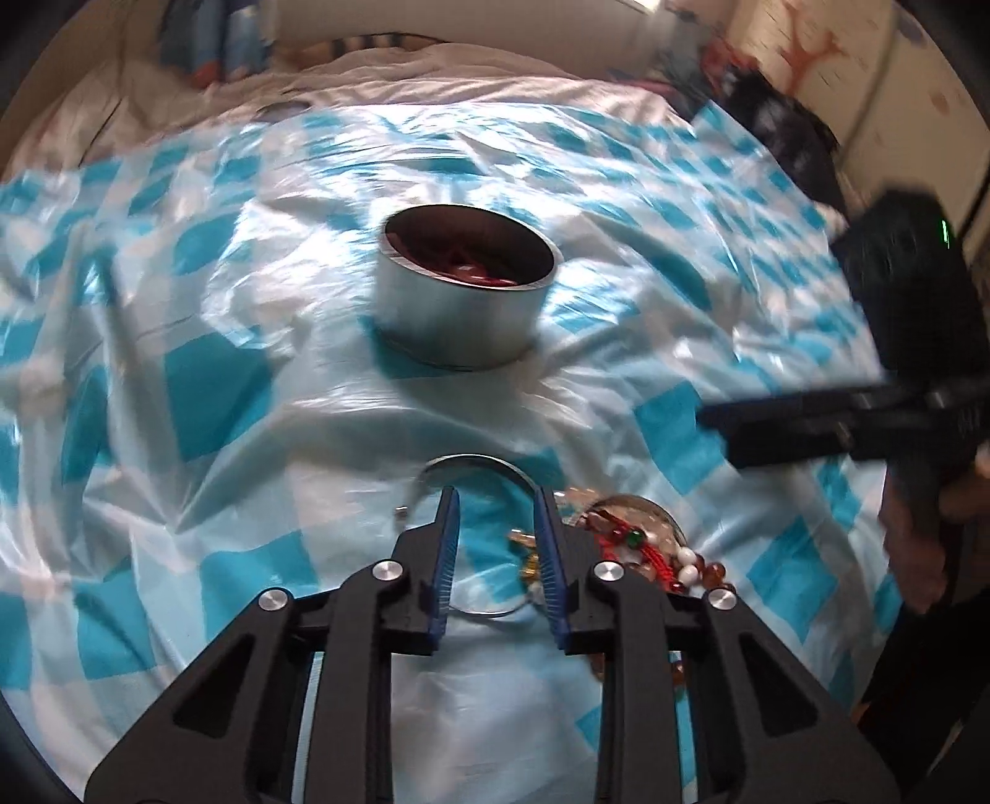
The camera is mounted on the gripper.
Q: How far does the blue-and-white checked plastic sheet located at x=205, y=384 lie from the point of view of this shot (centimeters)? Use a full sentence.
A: The estimated depth of the blue-and-white checked plastic sheet located at x=205, y=384 from the camera is 14.0 cm.
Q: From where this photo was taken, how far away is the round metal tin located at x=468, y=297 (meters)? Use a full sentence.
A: Relative to the camera, the round metal tin located at x=468, y=297 sits at a depth of 0.158 m.
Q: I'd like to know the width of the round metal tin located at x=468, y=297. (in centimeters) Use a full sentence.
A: The physical width of the round metal tin located at x=468, y=297 comes out to 8.1 cm.
